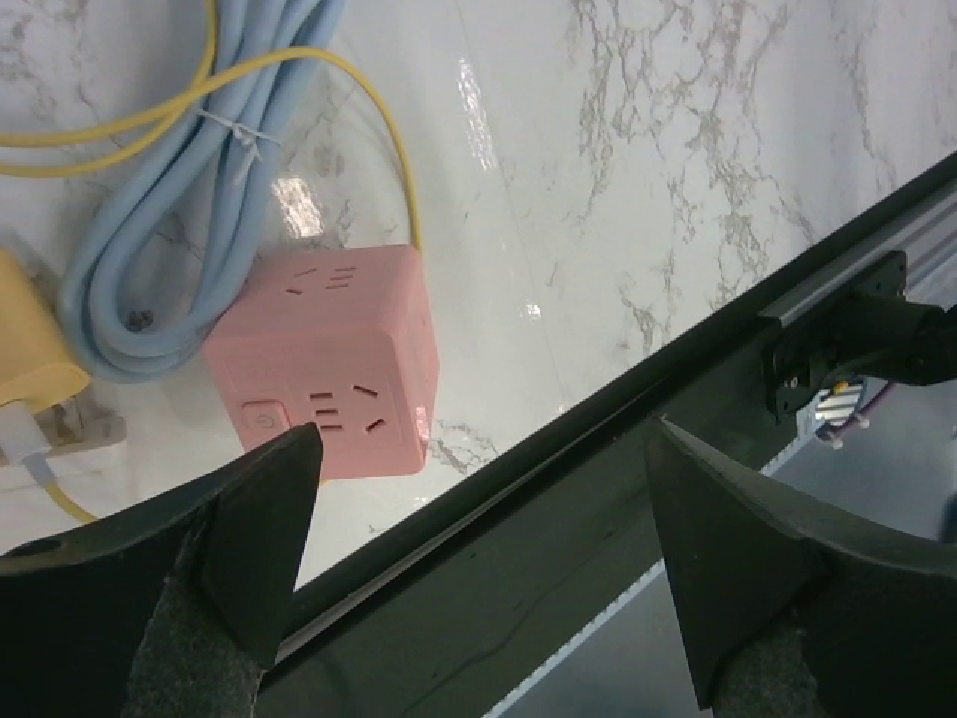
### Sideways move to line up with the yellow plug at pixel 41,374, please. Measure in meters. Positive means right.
-0.124

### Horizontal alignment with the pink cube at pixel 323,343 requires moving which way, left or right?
left

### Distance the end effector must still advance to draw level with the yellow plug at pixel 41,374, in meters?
0.021

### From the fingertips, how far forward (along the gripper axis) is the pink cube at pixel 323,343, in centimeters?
3.0

